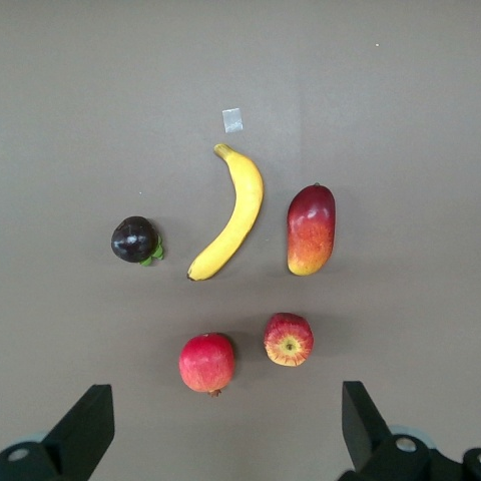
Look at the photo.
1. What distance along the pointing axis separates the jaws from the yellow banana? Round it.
36 cm
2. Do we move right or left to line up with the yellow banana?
left
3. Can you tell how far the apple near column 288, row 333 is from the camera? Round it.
51 cm
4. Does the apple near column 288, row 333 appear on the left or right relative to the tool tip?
right
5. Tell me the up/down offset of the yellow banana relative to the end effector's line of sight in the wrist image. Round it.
1 cm up
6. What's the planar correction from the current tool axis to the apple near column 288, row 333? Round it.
5 cm right, 8 cm down
